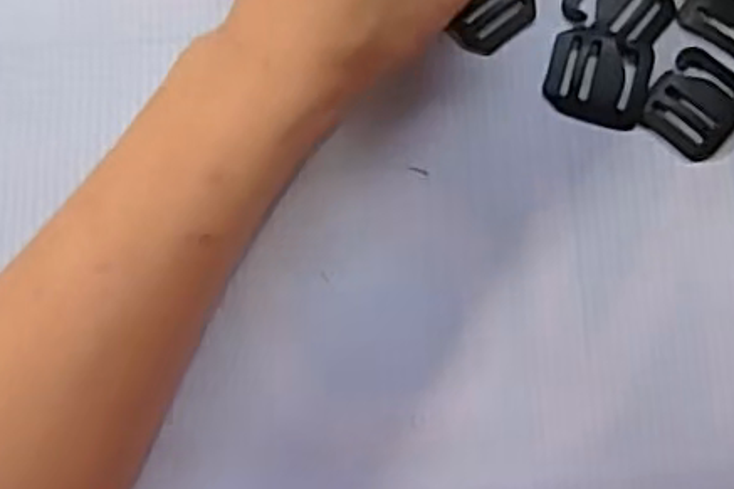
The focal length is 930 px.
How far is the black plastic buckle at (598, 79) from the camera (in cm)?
32.7
